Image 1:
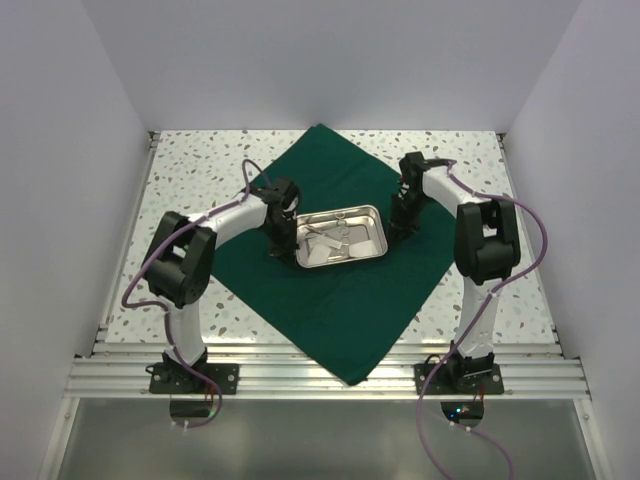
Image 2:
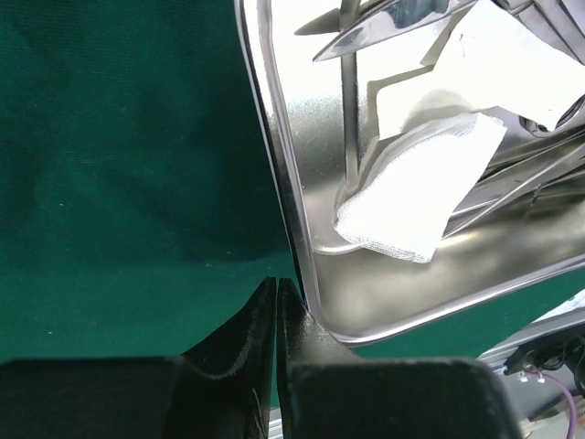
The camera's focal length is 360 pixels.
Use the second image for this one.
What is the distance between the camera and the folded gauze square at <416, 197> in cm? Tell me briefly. The folded gauze square at <416, 197> sits about 13.8 cm away.
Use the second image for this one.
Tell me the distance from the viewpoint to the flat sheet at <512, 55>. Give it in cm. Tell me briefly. It's roughly 11.7 cm from the lens.
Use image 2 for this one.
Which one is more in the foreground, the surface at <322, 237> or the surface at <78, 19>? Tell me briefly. The surface at <78, 19>, by the look of it.
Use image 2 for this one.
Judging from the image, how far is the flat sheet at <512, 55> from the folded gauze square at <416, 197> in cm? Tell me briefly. My estimate is 5.6 cm.
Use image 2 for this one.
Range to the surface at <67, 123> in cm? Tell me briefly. 9.6 cm or so.
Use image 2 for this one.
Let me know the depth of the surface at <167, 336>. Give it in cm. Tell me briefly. It's roughly 17.9 cm from the lens.
